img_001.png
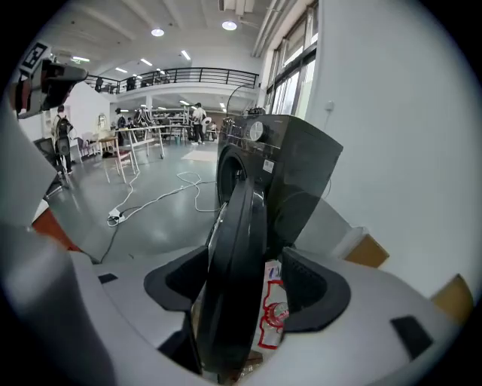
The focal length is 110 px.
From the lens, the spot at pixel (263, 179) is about 36.7 cm away.
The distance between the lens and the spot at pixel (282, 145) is 28.8 cm.
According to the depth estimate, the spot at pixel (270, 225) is 46.3 cm from the camera.
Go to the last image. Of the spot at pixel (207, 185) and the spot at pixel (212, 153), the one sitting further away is the spot at pixel (212, 153).
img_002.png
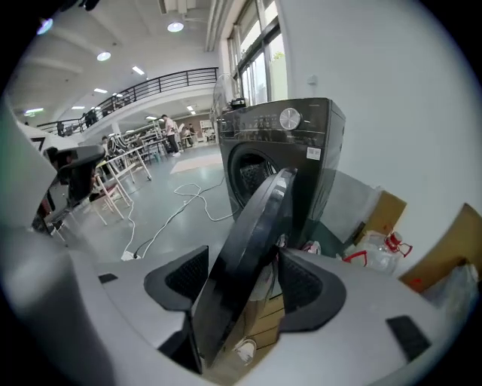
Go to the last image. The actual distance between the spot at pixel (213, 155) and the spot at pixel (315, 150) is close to 329.7 cm.
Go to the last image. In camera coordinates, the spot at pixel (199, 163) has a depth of 271.5 cm.
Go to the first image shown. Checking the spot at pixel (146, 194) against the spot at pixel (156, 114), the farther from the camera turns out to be the spot at pixel (156, 114).
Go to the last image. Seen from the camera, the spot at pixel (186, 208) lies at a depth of 124.4 cm.
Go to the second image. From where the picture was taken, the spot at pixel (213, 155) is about 324.3 cm away.
